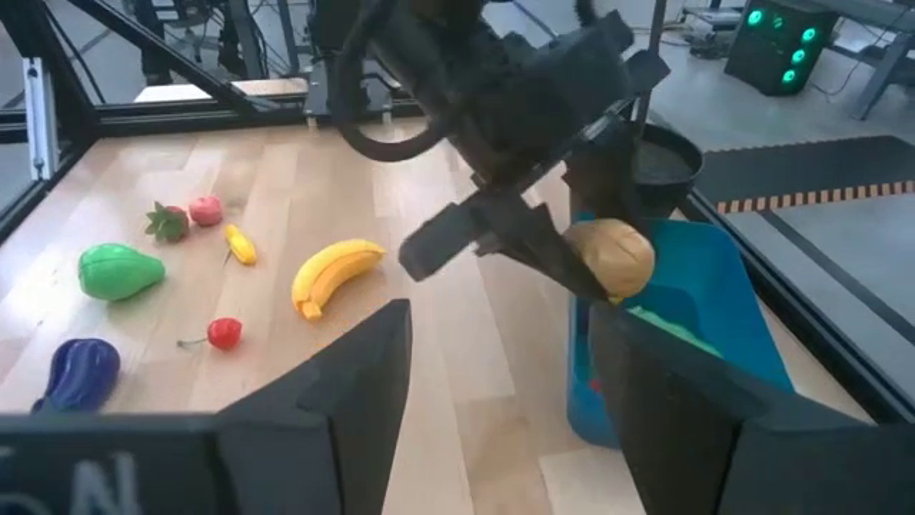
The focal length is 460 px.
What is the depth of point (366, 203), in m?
0.527
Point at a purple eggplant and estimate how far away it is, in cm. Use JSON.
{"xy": [87, 359], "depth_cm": 32.4}
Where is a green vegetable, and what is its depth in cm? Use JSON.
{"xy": [119, 271], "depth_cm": 38.5}
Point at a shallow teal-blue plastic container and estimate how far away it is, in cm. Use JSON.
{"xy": [696, 293], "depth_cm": 41.2}
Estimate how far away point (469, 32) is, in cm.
22.9
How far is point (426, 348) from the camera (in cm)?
37.2
